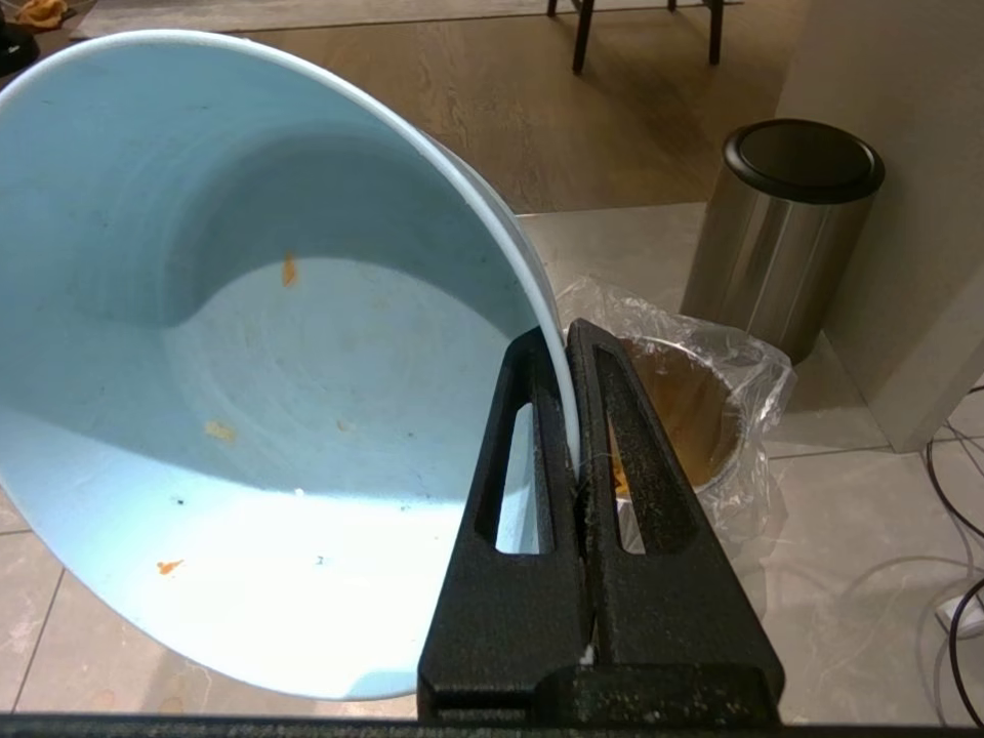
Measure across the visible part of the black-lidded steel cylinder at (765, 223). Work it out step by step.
Physical size ≈ 19.6 cm
Edges: (710, 200), (847, 258)
Size in the image = √((847 − 710)² + (258 − 200)²) = 149 px
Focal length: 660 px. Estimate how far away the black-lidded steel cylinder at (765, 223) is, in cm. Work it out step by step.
Distance = focal length × physical size / size in the image = 660 × 19.6 / 149 = 86.8 cm
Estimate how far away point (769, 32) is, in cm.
200.6
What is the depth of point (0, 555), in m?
0.829
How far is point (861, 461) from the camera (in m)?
0.907
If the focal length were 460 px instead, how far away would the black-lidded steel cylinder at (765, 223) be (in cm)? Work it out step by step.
Distance = focal length × physical size / size in the image = 460 × 19.6 / 149 = 60.5 cm
